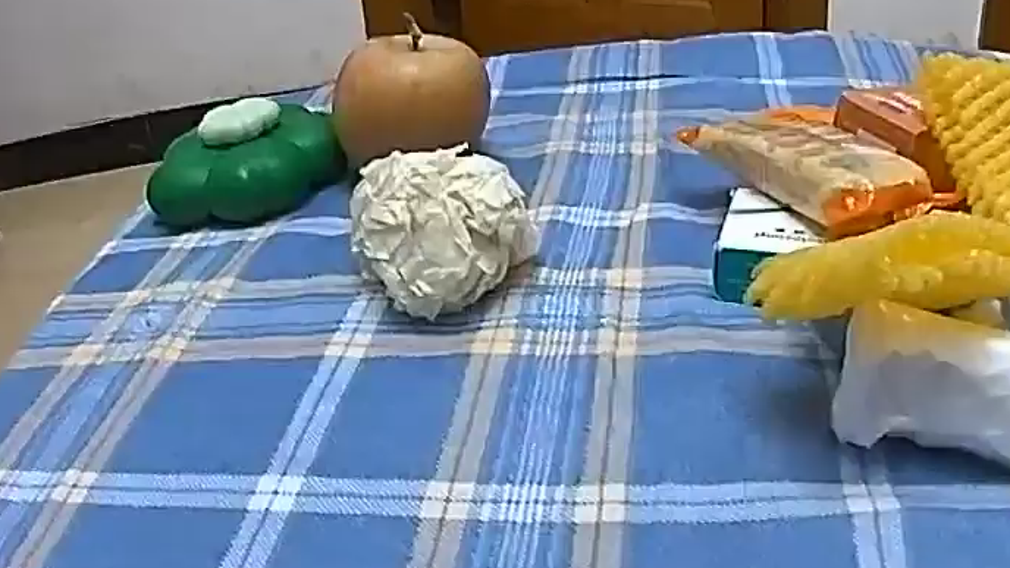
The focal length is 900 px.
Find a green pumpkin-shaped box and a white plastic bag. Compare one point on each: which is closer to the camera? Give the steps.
Green pumpkin-shaped box: pixel (259, 178), depth ≈ 34.6 cm
White plastic bag: pixel (1000, 397), depth ≈ 20.7 cm
Compare the depths: 20.7 < 34.6
Closer: white plastic bag
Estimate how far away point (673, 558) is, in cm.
20.2
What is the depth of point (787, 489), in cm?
21.8
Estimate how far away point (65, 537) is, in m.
0.21
